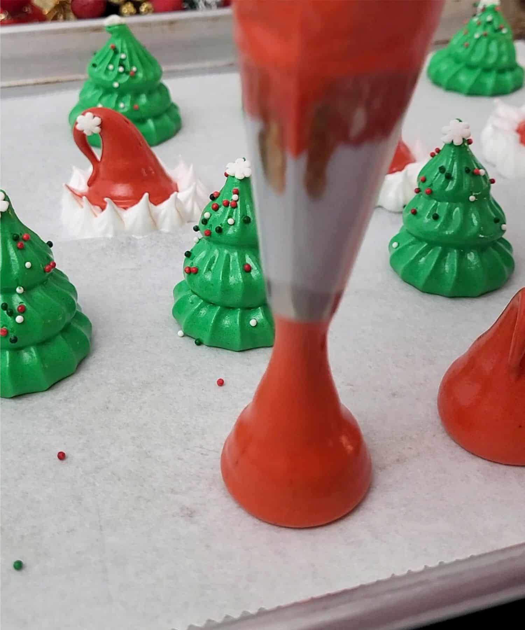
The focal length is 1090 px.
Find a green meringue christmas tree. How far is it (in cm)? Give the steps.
Location: (225, 271)
Edge pixels: (222, 347), (231, 162)
Apparent span = sqrt((231 - 222)^2 + (347 - 162)^2) = 185 px
Real span: about 4.5 cm
Distance = focal length * real span / apparent span = 1090 * 4.5 / 185 = 26.5 cm
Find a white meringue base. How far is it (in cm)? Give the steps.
Location: (135, 214)
Edge pixels: (62, 217), (208, 199)
Apparent span = sqrt((208 - 62)^2 + (217 - 199)^2) = 147 px
Real span: about 4.2 cm
Distance = focal length * real span / apparent span = 1090 * 4.2 / 147 = 31.1 cm
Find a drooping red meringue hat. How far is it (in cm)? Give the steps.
Location: (119, 161)
Edge pixels: (84, 112), (154, 204)
Apparent span = sqrt((154 - 84)^2 + (204 - 112)^2) = 116 px
Real span: about 3.3 cm
Distance = focal length * real span / apparent span = 1090 * 3.3 / 116 = 31.0 cm
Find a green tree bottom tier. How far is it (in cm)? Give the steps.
Location: (451, 265)
Edge pixels: (391, 259), (512, 271)
Apparent span = sqrt((512 - 391)^2 + (271 - 259)^2) = 122 px
Real span: about 3.2 cm
Distance = focal length * real span / apparent span = 1090 * 3.2 / 122 = 28.6 cm
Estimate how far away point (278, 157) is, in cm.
18.2
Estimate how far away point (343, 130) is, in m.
0.178
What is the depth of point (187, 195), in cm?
31.6
